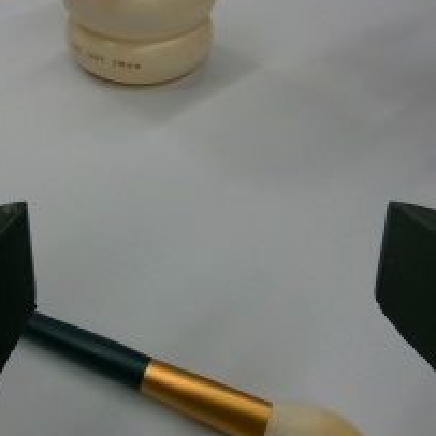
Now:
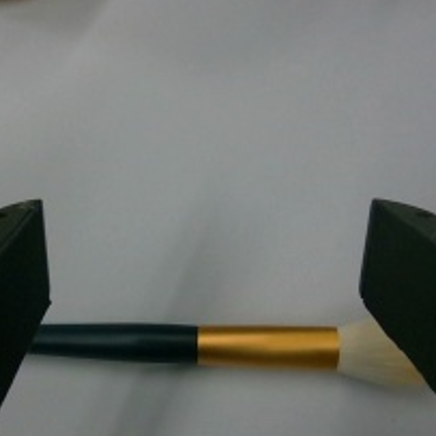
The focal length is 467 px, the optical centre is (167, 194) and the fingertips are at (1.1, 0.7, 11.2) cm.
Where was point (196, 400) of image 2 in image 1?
[135, 426]
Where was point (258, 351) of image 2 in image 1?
[195, 396]
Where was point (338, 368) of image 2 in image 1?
out of view
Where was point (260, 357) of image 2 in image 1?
[195, 403]
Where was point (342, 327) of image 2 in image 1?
[277, 405]
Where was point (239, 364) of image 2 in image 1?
[175, 403]
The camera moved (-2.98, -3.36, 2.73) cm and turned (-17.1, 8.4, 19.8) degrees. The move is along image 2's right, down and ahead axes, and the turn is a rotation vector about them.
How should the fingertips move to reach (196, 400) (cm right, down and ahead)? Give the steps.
In image 1: (135, 426)
Lens distortion: small
Corrected for the turn = (135, 426) rotated by (17.1, -8.4, -19.8) degrees = (124, 283)
Shift in y = 283 − 400 = -117 px
Pixels from centre = 283 − 194 = 89 px
Depth = (focal length × move down − pixels from centre × move ahead) ÷ shift = (467 × (-3.36) − 89 × 2.73) ÷ (-117) = (-1569.12 − 242.97) ÷ (-117) = -1812.09 ÷ (-117) = 15.5 cm
Right of the camera = (x − centre x) × depth ÷ focal length = (196 − 167) × 15.5 ÷ 467 = 1.0 cm
Down from the camera = (y − centre y) × depth ÷ focal length = (400 − 194) × 15.5 ÷ 467 = 6.8 cm
Offset = (right, down, depth) − fingertips = (1.0, 6.8, 15.5) − (1.1, 0.7, 11.2) = (-0.1, 6.1, 4.3) cm
Between the fingers? no
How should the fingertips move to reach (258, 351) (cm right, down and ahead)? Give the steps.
In image 1: (195, 396)
Lens distortion: small
Corrected for the turn = (195, 396) rotated by (17.1, -8.4, -19.8) degrees = (166, 239)
Shift in y = 239 − 351 = -112 px
Pixels from centre = 239 − 194 = 45 px
Depth = (focal length × move down − pixels from centre × move ahead) ÷ shift = (467 × (-3.36) − 45 × 2.73) ÷ (-112) = (-1569.12 − 122.85) ÷ (-112) = -1691.97 ÷ (-112) = 15.1 cm
Right of the camera = (x − centre x) × depth ÷ focal length = (258 − 167) × 15.1 ÷ 467 = 2.9 cm
Down from the camera = (y − centre y) × depth ÷ focal length = (351 − 194) × 15.1 ÷ 467 = 5.1 cm
Offset = (right, down, depth) − fingertips = (2.9, 5.1, 15.1) − (1.1, 0.7, 11.2) = (1.8, 4.4, 3.9) cm
Between the fingers? no
